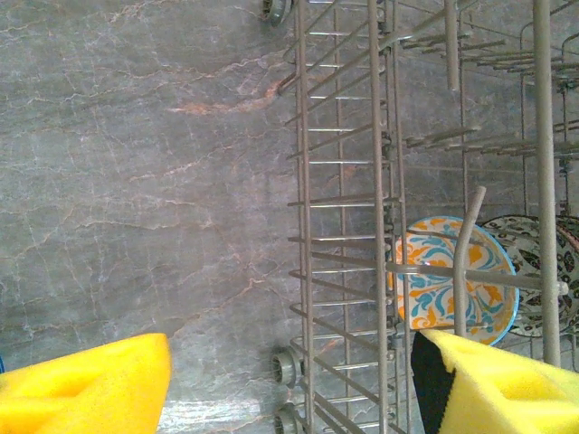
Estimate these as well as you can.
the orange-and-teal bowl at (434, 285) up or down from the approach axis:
down
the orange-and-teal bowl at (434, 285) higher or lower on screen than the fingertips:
higher
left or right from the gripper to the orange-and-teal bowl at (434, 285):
right
